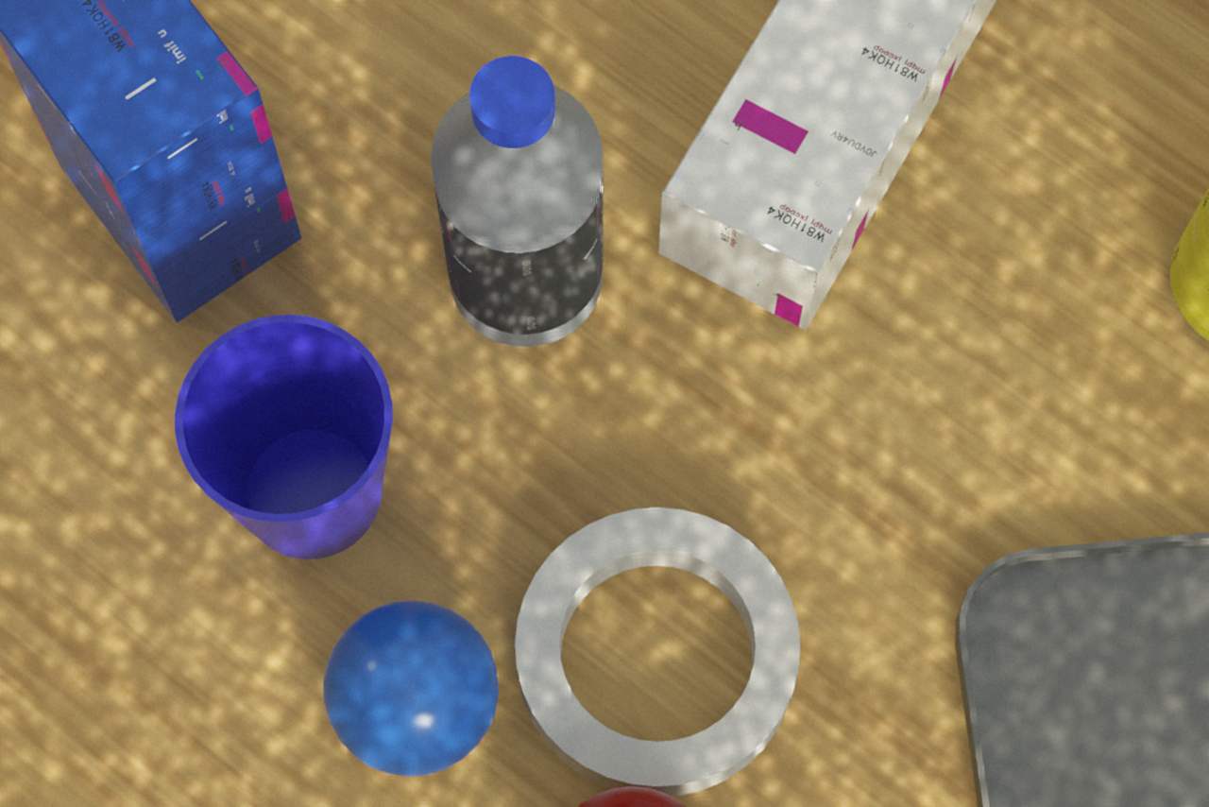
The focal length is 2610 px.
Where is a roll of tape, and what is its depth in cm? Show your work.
Location: (682, 551)
Edge pixels: (516, 633), (797, 667)
Size in pixels = √((797 − 516)² + (667 − 633)²) = 283 px
Real size ≈ 11.0 cm
Distance = focal length × real size / size in pixels = 2610 × 11.0 / 283 = 101.4 cm
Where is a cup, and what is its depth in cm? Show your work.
Location: (288, 432)
Edge pixels: (204, 351), (380, 500)
Size in pixels = √((380 − 204)² + (500 − 351)²) = 231 px
Real size ≈ 9.0 cm
Distance = focal length × real size / size in pixels = 2610 × 9.0 / 231 = 101.7 cm
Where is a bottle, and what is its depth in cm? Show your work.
Location: (520, 204)
Edge pixels: (436, 201), (602, 201)
Size in pixels = 602 − 436 = 166 px
Real size ≈ 6.2 cm
Distance = focal length × real size / size in pixels = 2610 × 6.2 / 166 = 97.5 cm
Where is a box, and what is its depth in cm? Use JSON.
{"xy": [156, 137], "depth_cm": 94.6}
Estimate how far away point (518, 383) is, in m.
1.07
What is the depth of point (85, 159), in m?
0.98
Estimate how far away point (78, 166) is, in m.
1.02
